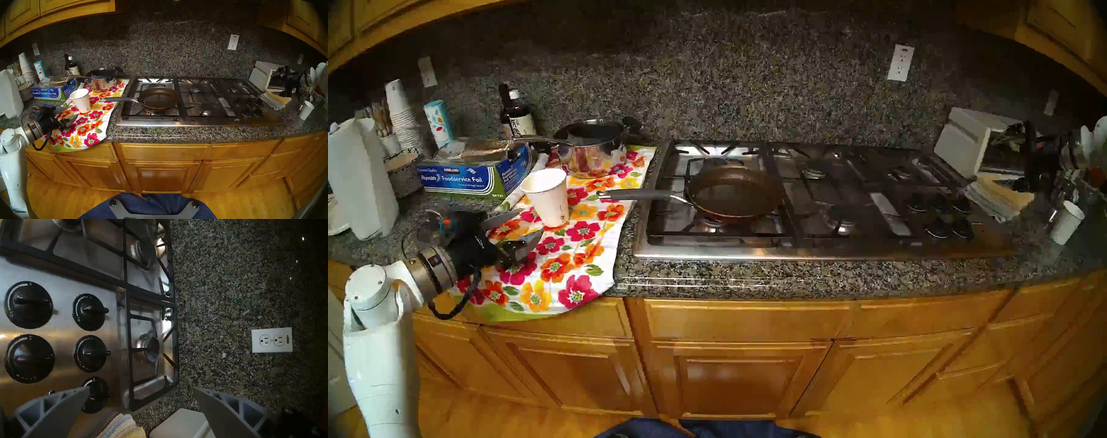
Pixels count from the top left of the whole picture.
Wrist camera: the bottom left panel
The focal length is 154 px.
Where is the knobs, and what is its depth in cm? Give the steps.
Position in the image: (29, 303)
Opposite edges: (4, 299), (52, 311)
Apparent size = sqrt((52 - 4)^2 + (311 - 299)^2) = 49 px
Physical size ≈ 6.8 cm
Depth = focal length * physical size / apparent size = 154 * 6.8 / 49 = 21.4 cm
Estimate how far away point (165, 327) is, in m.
0.467
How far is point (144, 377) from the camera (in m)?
0.390
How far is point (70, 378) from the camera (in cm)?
24.8
